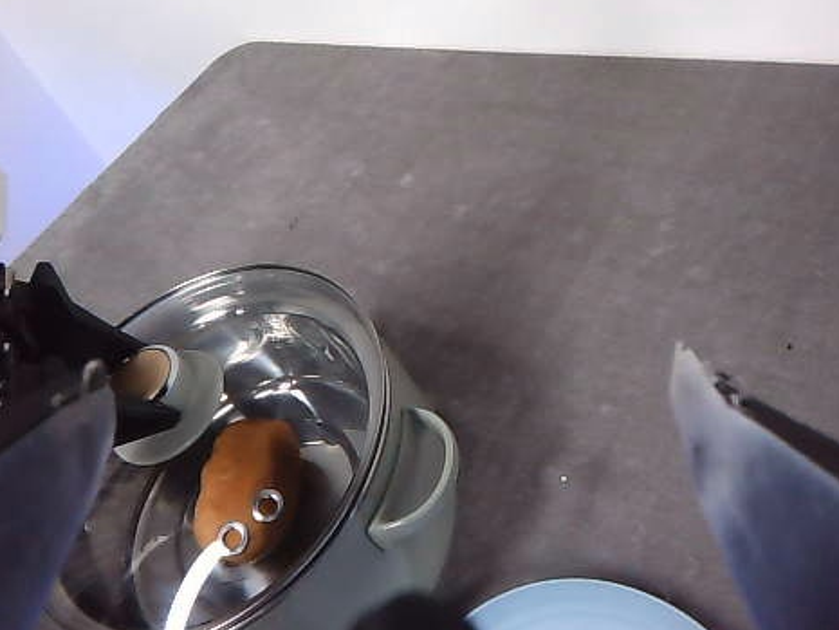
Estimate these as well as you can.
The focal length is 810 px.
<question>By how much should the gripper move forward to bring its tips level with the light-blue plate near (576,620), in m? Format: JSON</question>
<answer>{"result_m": 0.223}</answer>
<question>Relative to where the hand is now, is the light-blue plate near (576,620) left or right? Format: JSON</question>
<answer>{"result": "right"}</answer>
